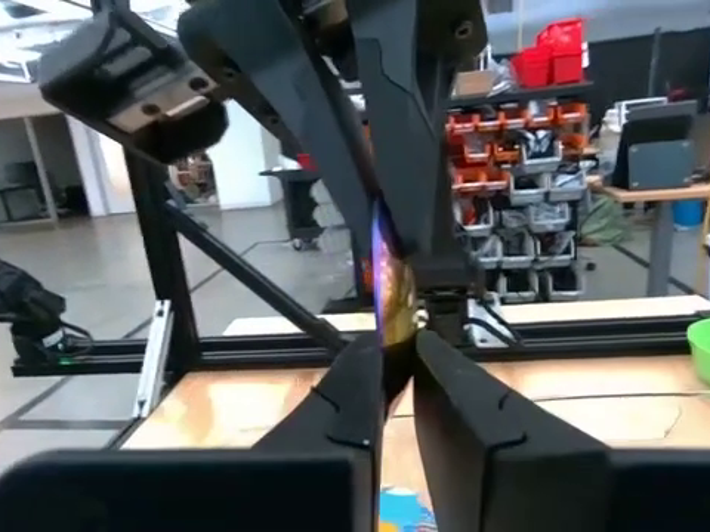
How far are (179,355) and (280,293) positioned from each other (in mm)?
169

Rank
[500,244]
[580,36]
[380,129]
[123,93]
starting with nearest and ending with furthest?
1. [380,129]
2. [123,93]
3. [580,36]
4. [500,244]

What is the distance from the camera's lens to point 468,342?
61.4 cm

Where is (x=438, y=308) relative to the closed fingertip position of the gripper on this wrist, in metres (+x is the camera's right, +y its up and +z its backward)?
(0.095, -0.034, -0.490)

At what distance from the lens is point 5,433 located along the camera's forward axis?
204.9 centimetres

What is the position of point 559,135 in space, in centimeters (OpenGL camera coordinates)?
(85.5, 54.7, -200.1)

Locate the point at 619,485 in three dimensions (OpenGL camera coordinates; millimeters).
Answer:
(19, -16, -35)

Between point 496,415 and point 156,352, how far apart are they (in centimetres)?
60.5

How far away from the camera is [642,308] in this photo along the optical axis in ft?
2.233

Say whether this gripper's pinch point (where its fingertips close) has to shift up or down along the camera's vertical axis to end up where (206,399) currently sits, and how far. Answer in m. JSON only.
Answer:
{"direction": "down", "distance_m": 0.146}

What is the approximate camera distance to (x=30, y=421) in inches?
83.74

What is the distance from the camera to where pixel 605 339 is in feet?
1.935

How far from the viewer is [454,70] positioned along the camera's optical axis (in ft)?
0.512

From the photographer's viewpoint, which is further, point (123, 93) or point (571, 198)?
point (571, 198)

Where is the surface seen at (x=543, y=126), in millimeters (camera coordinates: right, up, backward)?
(780, 579, -1983)

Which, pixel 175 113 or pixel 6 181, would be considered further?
pixel 6 181

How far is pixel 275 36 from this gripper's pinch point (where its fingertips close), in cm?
8.9

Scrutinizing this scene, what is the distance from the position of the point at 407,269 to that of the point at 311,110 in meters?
0.050

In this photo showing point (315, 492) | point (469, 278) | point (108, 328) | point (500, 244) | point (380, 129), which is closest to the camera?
point (315, 492)

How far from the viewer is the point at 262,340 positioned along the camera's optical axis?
2.237 feet

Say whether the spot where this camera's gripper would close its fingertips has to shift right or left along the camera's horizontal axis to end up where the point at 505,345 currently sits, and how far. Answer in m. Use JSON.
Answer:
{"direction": "right", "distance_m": 0.180}

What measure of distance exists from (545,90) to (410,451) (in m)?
1.873

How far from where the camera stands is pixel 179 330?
638mm

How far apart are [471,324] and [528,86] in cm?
168.4

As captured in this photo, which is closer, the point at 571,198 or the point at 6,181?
the point at 571,198

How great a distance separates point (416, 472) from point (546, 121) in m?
1.878

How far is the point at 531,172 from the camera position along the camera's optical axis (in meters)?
2.022
